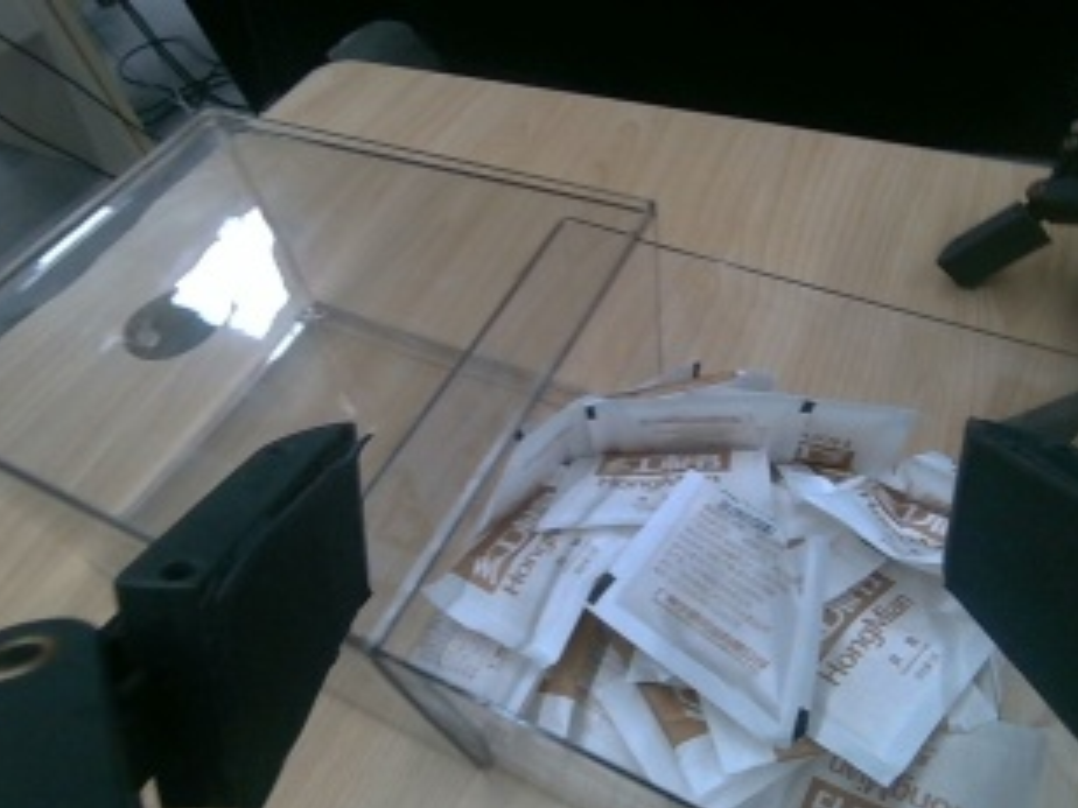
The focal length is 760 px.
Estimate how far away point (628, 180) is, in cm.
41.7
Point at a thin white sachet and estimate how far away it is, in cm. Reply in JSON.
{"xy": [712, 603], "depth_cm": 19.3}
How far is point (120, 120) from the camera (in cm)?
141.5
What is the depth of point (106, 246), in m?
0.269
